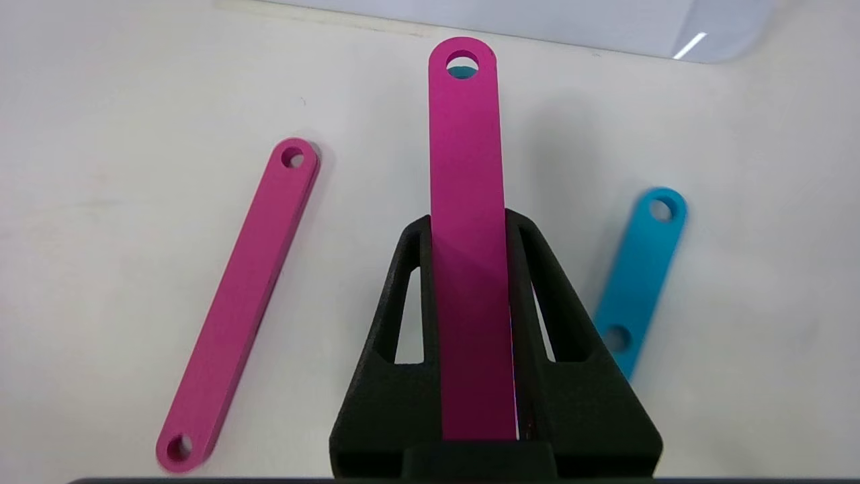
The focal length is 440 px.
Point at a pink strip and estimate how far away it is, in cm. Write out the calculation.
Location: (467, 202)
Edges: (432, 241), (506, 237)
Span in the image = √((506 − 432)² + (241 − 237)²) = 74 px
Real span ≈ 2.0 cm
Depth = focal length × real span / span in the image = 440 × 2.0 / 74 = 11.9 cm
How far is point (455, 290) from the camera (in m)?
0.12
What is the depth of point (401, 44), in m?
0.19
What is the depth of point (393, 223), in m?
0.17
